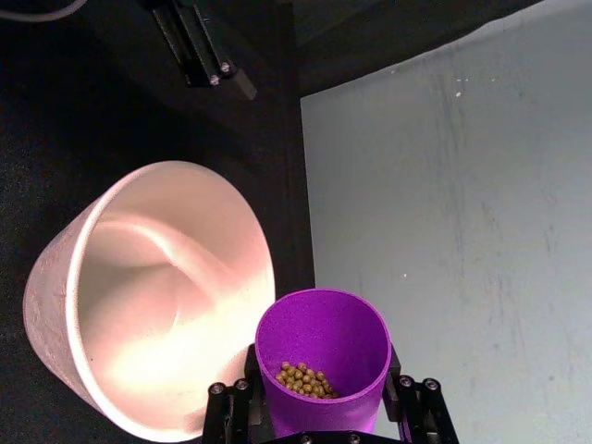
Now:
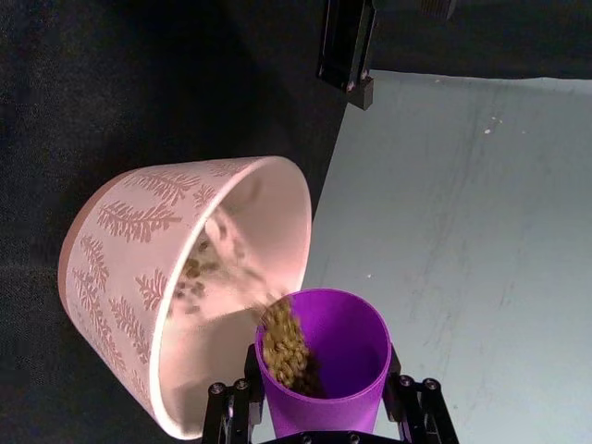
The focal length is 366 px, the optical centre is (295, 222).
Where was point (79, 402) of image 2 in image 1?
out of view
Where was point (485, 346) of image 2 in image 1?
[553, 300]
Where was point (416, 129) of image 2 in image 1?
[392, 120]
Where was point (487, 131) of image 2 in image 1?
[458, 94]
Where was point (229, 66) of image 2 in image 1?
[148, 118]
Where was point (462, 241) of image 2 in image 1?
[481, 205]
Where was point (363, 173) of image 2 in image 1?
[360, 181]
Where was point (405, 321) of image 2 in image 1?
[459, 306]
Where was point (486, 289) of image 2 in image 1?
[526, 241]
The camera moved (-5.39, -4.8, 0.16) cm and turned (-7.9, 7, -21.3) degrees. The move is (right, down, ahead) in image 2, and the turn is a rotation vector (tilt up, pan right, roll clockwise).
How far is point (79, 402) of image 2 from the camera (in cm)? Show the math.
Match in image 1: out of view, so can't triangulate
Depth by eye ≈ 19.3 cm
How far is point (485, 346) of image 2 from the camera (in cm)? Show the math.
Match in image 1: (553, 300)
Lens distortion: small
Without the rotation = (553, 300) rotated by (7.9, -7, 21.3) degrees = (453, 317)
Disparity in x = 453 - 485 = -32 px
Pixels from centre = 453 - 295 = 158 px
Depth = (focal length × move right - pixels from centre × move ahead) / disparity = (366 × (-5.39) - 158 × 0.16) / (-32) = (-1972.74 - 25.28) / (-32) = -1998.02 / (-32) = 62.4 cm
